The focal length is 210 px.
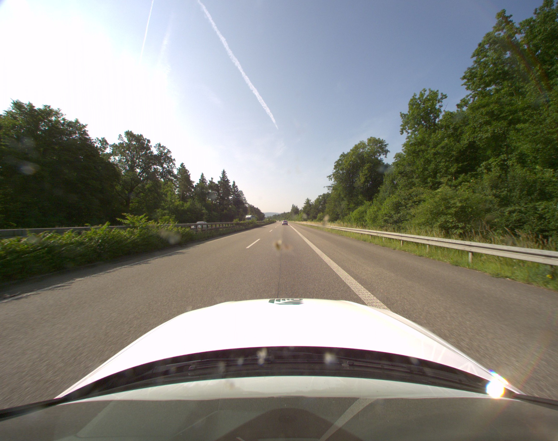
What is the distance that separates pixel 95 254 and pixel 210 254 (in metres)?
4.05

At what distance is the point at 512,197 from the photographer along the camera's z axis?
52.5ft

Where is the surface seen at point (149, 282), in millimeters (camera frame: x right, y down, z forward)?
(-3360, 1579, 5262)

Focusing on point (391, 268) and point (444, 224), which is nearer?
point (391, 268)

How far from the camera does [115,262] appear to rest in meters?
8.14

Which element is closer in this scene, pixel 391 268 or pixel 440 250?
pixel 391 268

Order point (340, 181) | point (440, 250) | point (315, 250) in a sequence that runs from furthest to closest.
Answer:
point (340, 181)
point (315, 250)
point (440, 250)

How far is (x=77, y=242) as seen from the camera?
7.11m

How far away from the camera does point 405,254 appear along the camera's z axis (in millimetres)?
8728

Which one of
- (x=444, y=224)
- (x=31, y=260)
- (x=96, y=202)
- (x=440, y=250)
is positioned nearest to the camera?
(x=31, y=260)

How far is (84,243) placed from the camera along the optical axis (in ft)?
24.4

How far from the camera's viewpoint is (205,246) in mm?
12928

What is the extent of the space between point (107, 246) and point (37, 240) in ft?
6.98

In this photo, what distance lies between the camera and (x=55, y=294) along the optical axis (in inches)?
176

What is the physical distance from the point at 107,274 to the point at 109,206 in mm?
41667

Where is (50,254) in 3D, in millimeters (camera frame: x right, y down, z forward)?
(-6882, 1035, 6185)

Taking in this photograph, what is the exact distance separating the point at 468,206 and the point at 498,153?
51.3 ft

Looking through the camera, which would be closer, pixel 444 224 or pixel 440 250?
pixel 440 250

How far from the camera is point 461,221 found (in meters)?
12.0

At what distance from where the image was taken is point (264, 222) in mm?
74582

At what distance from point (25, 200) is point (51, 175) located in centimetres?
563

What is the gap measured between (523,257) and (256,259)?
7.68m

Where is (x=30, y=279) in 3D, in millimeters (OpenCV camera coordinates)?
(-6560, 1557, 5431)
